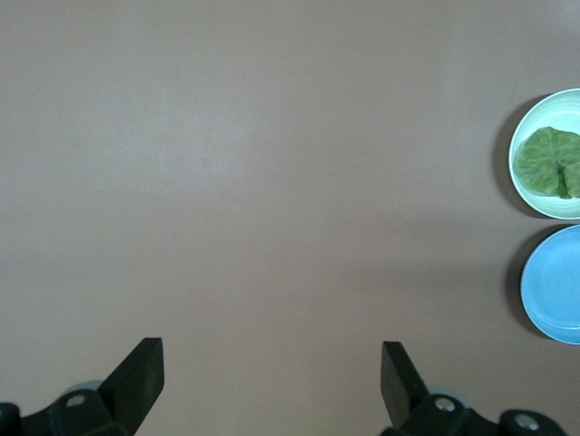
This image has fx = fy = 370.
* **camera range to the lettuce seen at (x=556, y=161):** 577 mm
* **sensor-to-point at (x=436, y=181) distance:** 608 mm
* **measured depth of the point at (x=346, y=283):** 634 mm
* **the point at (x=444, y=313) camera depth:** 633 mm
* **the point at (x=452, y=30) distance from viewpoint:** 580 mm
